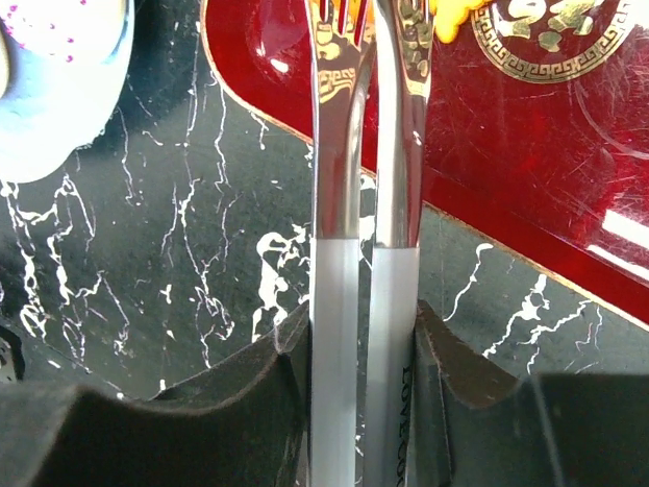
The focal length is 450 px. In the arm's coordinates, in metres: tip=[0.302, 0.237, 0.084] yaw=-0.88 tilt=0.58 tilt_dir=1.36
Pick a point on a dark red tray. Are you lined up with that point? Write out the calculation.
Dark red tray: pixel (627, 138)
Where the gripper would land: (425, 234)
Gap right in the image ≈ 0.075 m
Gap up in the image ≈ 0.050 m
Image right, in the arm's axes = (cos(yaw), sin(yaw)) = (cos(-0.88), sin(-0.88)) = (0.637, -0.771)
Image up, in the arm's axes = (-sin(yaw), cos(yaw)) = (0.771, 0.637)
Move = gap right * image right + gap up * image up = 0.075 * (0.637, -0.771) + 0.050 * (0.771, 0.637) = (0.086, -0.026) m
New position = tip + move = (0.302, 0.237) + (0.086, -0.026) = (0.388, 0.211) m
Length of the move = sqrt(0.086^2 + (-0.026)^2) = 0.090 m
Lined up (within 0.02 m)? 0.090 >= 0.02, so no
